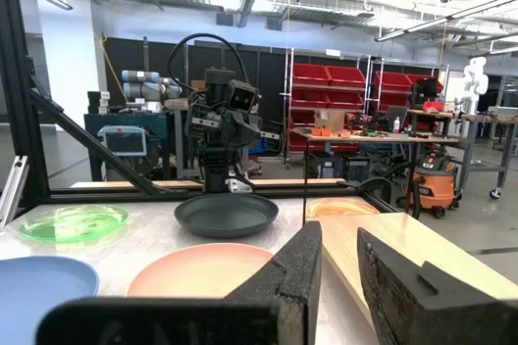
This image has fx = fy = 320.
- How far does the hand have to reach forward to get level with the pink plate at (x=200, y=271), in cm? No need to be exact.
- 27 cm.
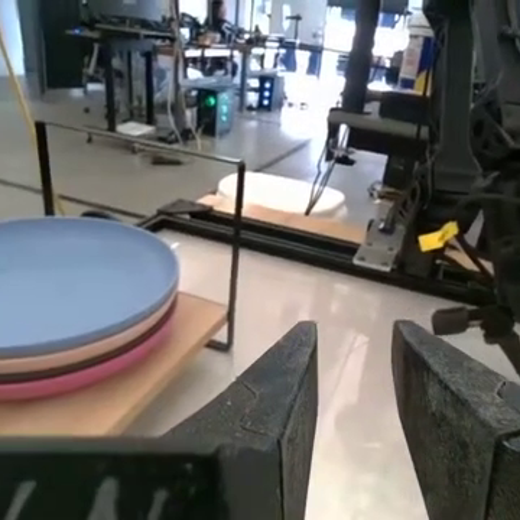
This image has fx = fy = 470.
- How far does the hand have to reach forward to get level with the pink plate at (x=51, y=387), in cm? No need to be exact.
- 15 cm.
